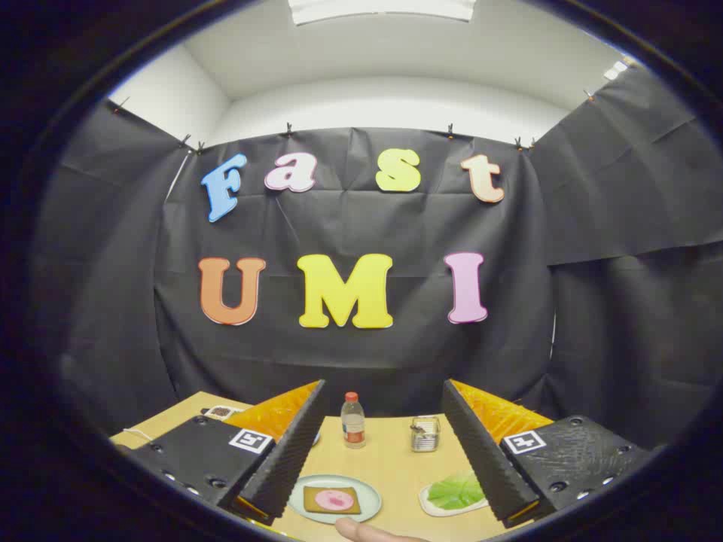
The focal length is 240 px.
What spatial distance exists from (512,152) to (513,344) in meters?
1.162

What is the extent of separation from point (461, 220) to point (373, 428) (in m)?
0.990

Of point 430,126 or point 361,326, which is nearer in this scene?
point 361,326

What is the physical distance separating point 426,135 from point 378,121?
27.0cm

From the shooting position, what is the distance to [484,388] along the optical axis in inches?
32.09

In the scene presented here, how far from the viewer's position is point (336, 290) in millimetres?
909

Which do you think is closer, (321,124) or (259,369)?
(259,369)

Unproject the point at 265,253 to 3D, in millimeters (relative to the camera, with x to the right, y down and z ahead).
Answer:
(-394, -83, 935)

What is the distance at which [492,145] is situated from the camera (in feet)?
3.304

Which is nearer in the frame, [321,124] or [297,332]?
[297,332]

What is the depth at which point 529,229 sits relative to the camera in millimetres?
902

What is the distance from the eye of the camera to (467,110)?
3.402ft

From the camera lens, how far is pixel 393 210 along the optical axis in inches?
37.47

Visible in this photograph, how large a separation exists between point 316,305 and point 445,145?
3.476 feet

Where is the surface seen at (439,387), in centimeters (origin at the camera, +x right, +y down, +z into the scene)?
(29.8, 53.7, 82.9)

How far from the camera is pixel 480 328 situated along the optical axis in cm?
86.5

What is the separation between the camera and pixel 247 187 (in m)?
0.984

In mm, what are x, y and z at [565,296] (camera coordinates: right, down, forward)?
(884, 125, 777)

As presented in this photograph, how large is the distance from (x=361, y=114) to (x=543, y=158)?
1020 mm

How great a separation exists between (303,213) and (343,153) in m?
0.387

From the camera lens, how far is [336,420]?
2.325 feet
